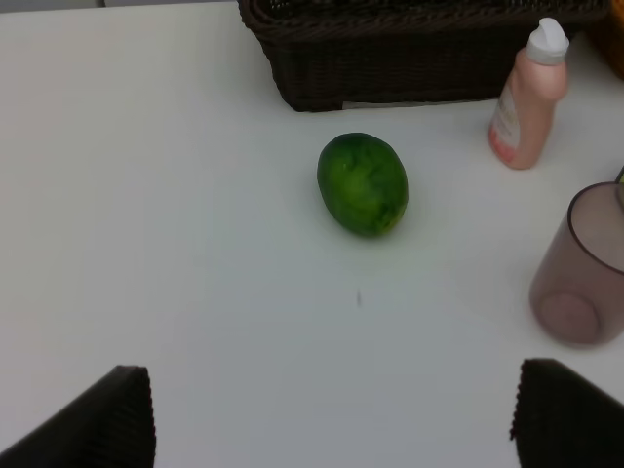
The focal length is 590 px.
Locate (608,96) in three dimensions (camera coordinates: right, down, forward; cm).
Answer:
(26.7, -12.9, 54.7)

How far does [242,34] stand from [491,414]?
43.9cm

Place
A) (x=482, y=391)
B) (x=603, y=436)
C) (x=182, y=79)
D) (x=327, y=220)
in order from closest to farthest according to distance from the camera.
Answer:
(x=603, y=436), (x=482, y=391), (x=327, y=220), (x=182, y=79)

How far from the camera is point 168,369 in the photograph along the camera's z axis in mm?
387

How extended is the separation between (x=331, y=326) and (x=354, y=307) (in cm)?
2.2

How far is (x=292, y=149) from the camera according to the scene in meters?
0.511

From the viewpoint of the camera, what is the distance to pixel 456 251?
0.446 metres

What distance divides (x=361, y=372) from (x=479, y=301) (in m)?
0.102

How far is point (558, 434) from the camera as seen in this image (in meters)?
0.104

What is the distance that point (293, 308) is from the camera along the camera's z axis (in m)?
0.416

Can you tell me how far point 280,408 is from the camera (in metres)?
0.373

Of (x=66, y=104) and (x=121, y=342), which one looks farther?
(x=66, y=104)

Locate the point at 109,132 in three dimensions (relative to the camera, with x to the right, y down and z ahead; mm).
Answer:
(-181, -92, 521)

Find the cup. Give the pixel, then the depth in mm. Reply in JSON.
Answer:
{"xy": [583, 267], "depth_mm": 335}

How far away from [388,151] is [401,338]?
137mm

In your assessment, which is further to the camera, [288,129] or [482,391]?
[288,129]

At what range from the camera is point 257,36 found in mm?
462

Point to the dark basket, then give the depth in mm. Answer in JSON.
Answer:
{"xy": [409, 58], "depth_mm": 486}

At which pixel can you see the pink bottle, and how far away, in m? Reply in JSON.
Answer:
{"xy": [526, 102], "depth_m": 0.442}

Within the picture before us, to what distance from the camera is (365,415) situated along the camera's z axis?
371 mm

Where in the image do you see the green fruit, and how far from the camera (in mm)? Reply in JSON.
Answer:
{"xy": [364, 183], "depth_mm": 420}
